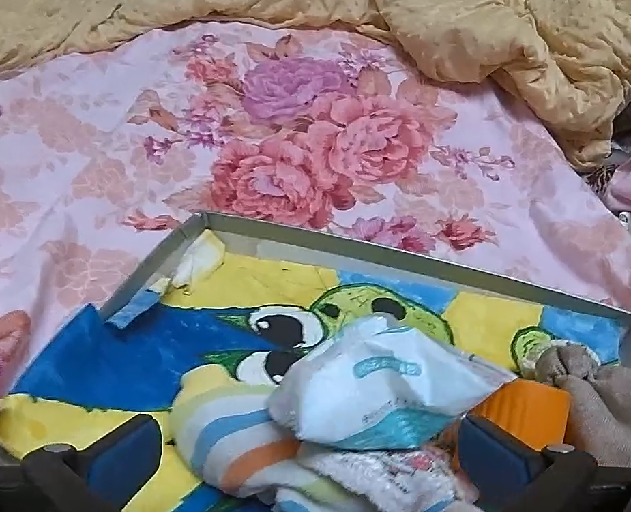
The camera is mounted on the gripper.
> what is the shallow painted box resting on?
it's resting on a fabric sheet with a floral print.
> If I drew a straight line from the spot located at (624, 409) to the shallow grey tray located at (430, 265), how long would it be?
~18.0 cm
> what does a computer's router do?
a router passes data between networks, like between your home devices and the internet.
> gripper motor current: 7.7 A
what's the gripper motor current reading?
the gripper motor current is 7.7 A.
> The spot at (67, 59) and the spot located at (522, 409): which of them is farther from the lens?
The spot at (67, 59)
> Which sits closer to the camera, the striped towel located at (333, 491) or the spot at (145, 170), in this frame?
The striped towel located at (333, 491)
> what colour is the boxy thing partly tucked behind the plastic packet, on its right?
it's orange.
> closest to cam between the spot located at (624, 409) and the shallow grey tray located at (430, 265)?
The spot located at (624, 409)
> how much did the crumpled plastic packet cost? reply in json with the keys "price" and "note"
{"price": null, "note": "can't tell the price from a photo"}
